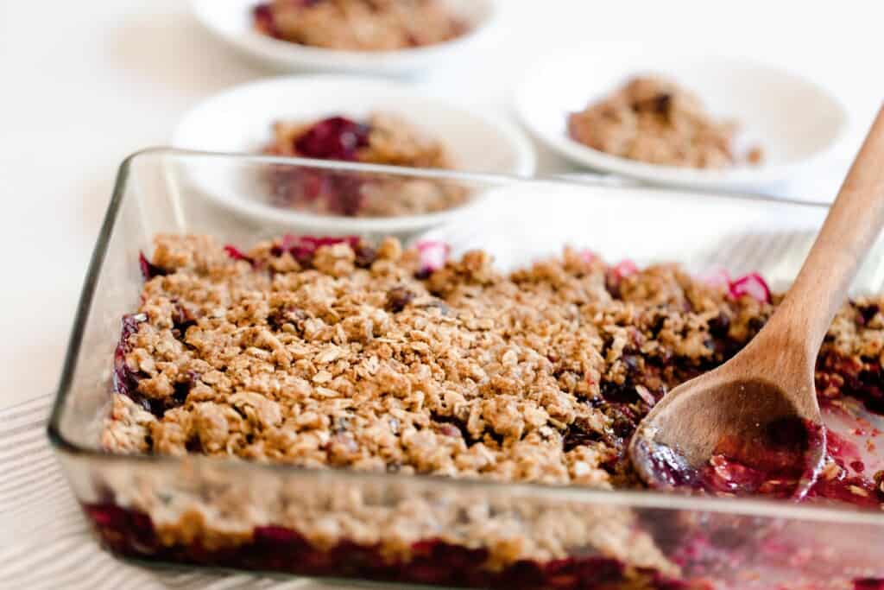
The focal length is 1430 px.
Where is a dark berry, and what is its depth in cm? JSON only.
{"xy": [333, 139], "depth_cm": 63.0}
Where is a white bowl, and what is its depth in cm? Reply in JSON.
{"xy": [355, 102], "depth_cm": 66.5}
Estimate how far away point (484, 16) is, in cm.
74.0
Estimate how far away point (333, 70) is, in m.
0.684
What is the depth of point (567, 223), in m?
0.540
